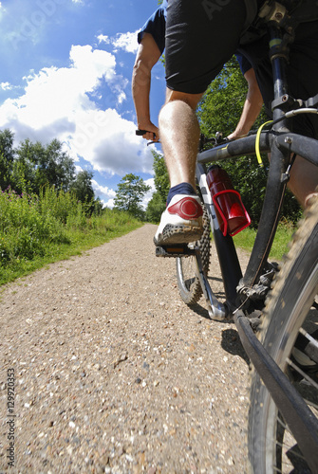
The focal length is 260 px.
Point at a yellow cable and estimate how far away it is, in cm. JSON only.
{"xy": [257, 142], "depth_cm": 56.9}
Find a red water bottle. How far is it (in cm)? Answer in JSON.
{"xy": [227, 202], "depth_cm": 66.3}
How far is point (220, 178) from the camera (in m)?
0.713
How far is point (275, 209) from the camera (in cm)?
53.7
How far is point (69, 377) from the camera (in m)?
0.635
